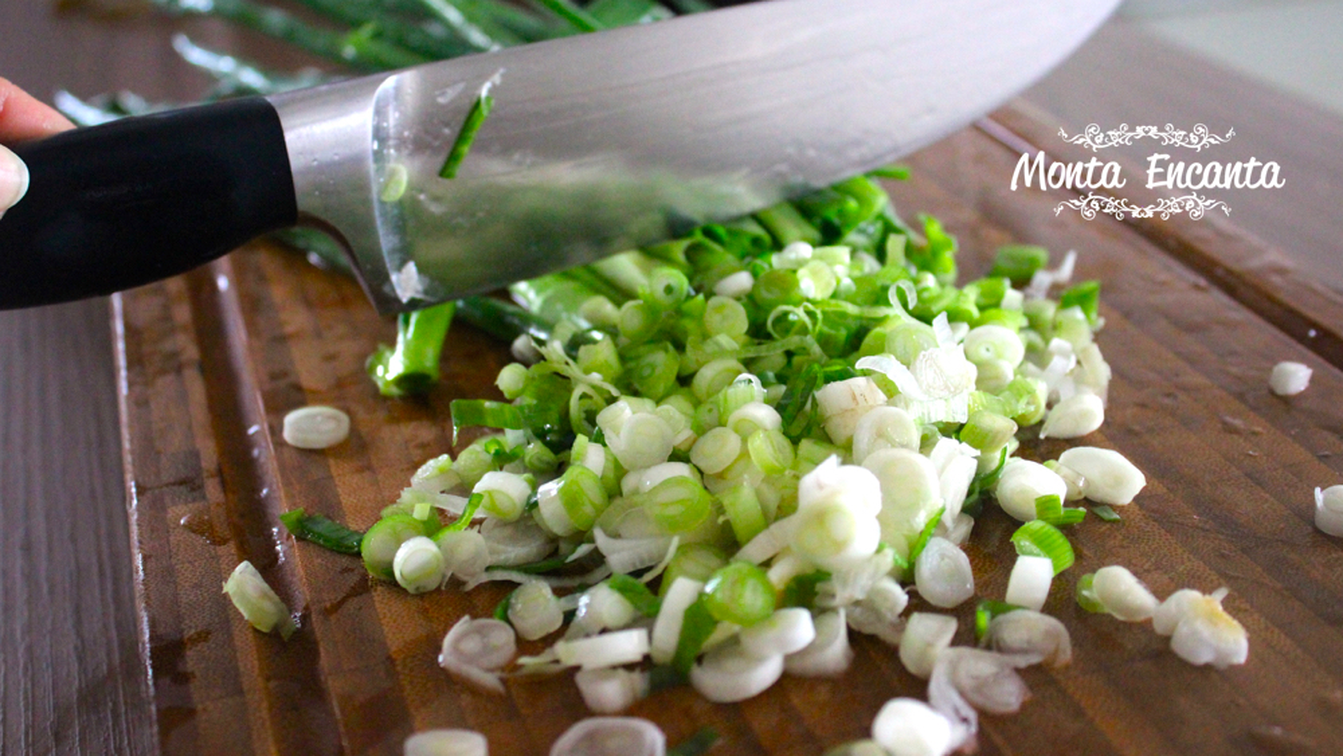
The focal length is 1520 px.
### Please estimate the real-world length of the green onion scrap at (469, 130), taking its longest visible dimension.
Around 2.2 cm.

